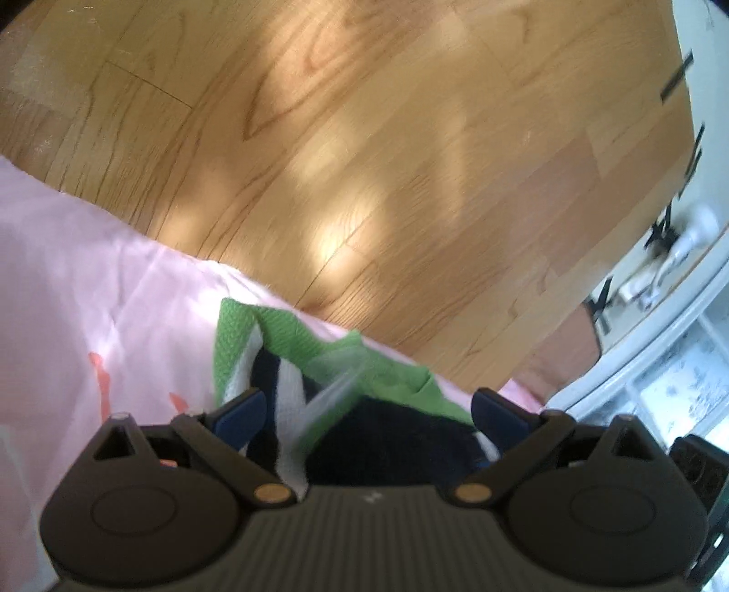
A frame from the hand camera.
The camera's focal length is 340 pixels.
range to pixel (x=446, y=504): 57 mm
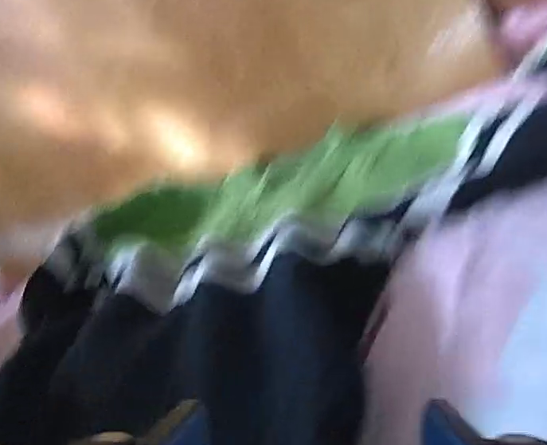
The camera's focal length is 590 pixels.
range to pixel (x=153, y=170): 741 mm
